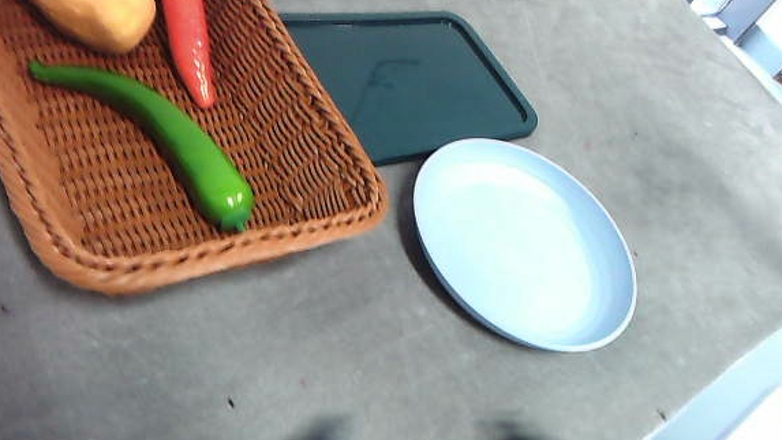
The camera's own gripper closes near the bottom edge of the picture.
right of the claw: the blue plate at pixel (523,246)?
Yes
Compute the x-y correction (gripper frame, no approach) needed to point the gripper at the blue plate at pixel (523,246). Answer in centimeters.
right: 8.5, down: 5.7
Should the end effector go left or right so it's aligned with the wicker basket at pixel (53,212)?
left
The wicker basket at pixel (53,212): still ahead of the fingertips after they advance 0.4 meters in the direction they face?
No
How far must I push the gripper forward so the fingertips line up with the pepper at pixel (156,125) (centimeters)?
27.4
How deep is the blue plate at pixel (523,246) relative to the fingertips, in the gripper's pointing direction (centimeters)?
37.3
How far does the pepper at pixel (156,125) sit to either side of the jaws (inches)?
left: 6.2
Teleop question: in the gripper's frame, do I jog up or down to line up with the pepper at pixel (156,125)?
up
